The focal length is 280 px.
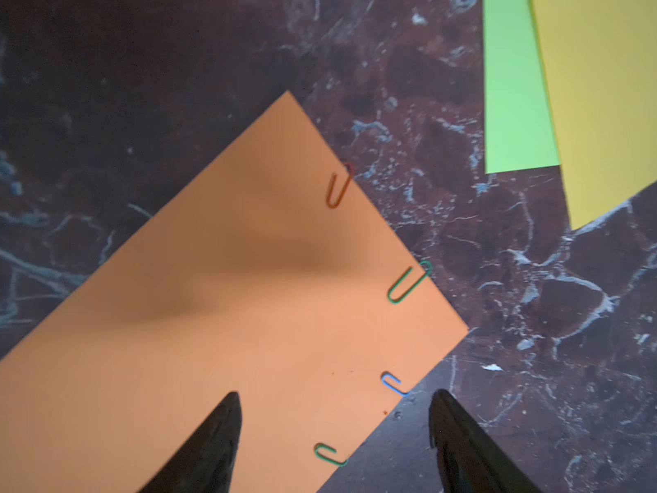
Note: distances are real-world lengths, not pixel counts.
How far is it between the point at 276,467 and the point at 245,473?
16mm

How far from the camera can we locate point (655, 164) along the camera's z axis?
18.1 centimetres

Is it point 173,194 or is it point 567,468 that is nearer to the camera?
point 173,194

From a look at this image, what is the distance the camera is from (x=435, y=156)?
14.3 cm

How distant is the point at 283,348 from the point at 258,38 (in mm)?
130

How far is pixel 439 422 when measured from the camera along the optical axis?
0.286 ft

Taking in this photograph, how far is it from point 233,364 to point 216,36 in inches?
5.24

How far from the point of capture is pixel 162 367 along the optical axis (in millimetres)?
126

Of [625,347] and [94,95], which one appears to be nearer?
[94,95]

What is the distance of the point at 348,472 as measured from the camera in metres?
0.16

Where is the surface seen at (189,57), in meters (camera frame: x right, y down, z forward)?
(-0.056, -0.071, 0.112)

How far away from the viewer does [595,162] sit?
6.62 inches

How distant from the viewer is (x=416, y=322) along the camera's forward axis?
0.15m

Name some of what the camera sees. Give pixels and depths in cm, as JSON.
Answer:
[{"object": "orange sheet", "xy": [198, 319], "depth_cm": 12.6}]

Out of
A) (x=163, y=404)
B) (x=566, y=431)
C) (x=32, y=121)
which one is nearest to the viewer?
(x=32, y=121)

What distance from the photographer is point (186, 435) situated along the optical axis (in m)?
0.13

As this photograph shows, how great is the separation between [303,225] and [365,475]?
0.471 feet

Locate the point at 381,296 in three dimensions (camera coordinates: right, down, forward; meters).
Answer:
(0.028, 0.025, 0.145)
